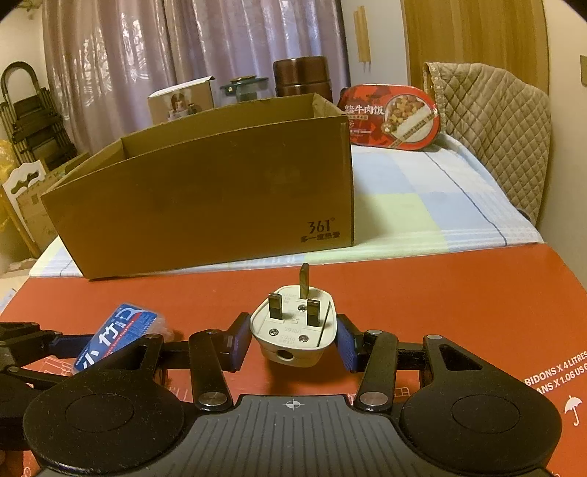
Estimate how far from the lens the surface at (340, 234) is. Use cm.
I'd say 25.8 cm.

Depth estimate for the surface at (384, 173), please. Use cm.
Roughly 40.1 cm from the viewpoint.

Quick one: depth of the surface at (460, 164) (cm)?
40.0 cm or so.

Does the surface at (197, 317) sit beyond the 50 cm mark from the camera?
Nope.

